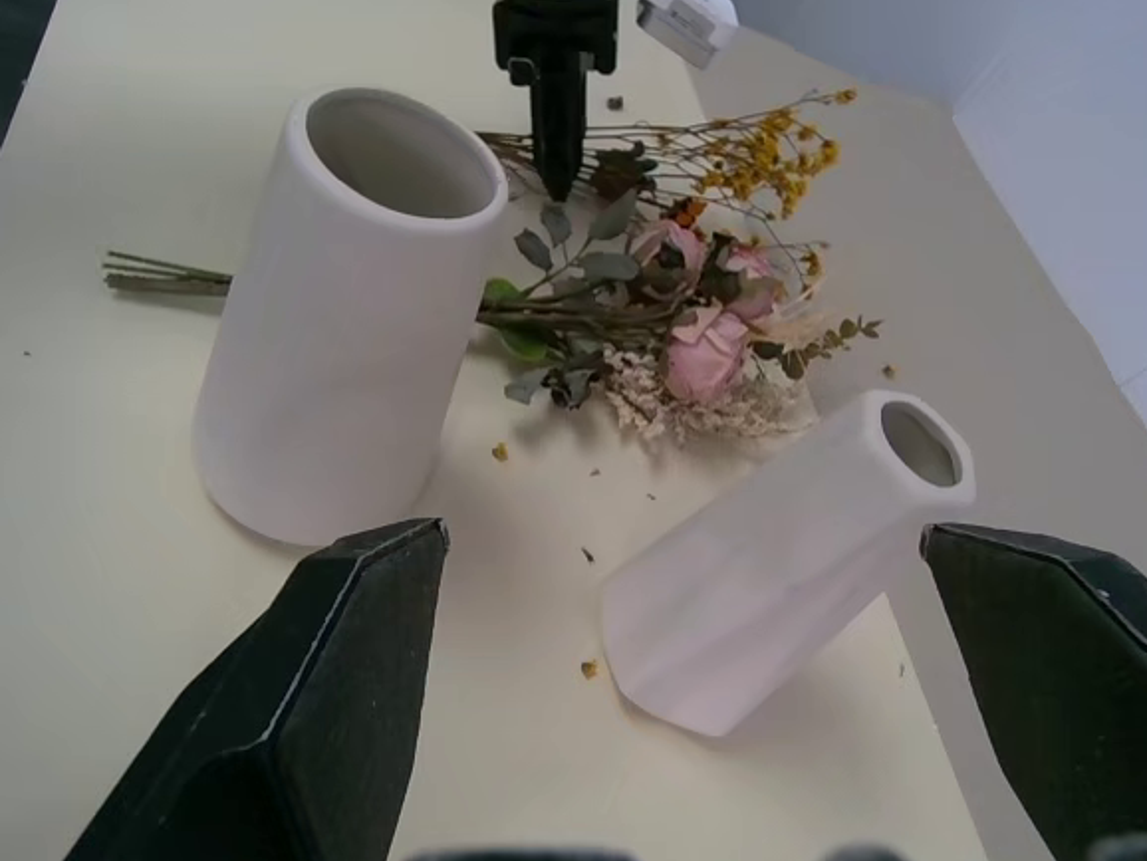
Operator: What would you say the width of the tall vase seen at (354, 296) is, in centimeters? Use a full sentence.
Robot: Side to side, the width of the tall vase seen at (354, 296) is about 6.5 cm.
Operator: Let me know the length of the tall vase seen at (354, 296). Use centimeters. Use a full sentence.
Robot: The longest visible dimension of the tall vase seen at (354, 296) is 14.6 cm.
